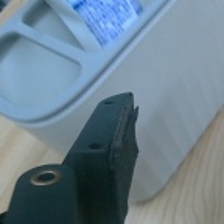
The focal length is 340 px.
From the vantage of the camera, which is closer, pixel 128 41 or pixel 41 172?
pixel 41 172

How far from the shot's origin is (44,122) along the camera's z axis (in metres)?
0.14

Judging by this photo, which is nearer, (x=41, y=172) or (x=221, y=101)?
(x=41, y=172)

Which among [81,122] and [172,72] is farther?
[172,72]

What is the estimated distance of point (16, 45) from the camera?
0.614 feet

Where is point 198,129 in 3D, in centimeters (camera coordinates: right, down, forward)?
(5.7, 1.2, 21.6)

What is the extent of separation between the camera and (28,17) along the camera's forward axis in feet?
0.61

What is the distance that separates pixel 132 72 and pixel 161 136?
0.05 meters

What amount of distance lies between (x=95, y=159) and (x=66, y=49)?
0.09m

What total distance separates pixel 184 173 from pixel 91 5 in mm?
119

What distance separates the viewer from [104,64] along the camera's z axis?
0.451ft

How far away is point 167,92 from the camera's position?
174mm

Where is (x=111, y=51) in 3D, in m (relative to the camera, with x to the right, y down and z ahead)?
(0.000, -0.024, 0.139)

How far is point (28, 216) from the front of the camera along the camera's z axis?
0.07m

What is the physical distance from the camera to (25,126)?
0.464ft

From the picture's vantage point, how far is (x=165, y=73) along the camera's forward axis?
166mm

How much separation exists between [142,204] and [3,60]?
0.12 meters

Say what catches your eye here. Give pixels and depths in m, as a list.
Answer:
- pale grey compartmented holder [161, 70]: 0.162 m
